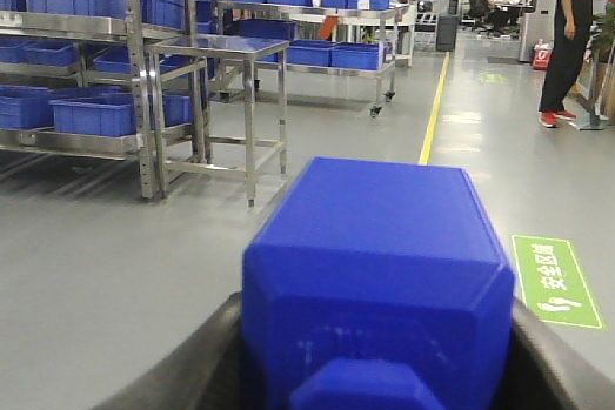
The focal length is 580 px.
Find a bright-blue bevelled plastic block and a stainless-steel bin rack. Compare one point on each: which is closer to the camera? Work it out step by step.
Bright-blue bevelled plastic block: pixel (373, 262), depth ≈ 9.4 cm
Stainless-steel bin rack: pixel (136, 67), depth ≈ 265.9 cm
Depths: 9.4 < 265.9
Closer: bright-blue bevelled plastic block
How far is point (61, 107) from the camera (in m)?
2.683
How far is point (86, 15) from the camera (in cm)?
254.3
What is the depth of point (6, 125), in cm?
275.1
